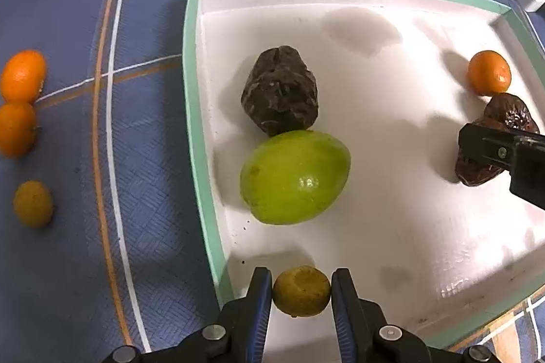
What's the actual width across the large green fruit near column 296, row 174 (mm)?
approximately 44 mm
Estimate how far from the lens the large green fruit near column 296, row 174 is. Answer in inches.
approximately 4.5 in
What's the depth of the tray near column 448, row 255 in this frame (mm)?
approximately 152 mm
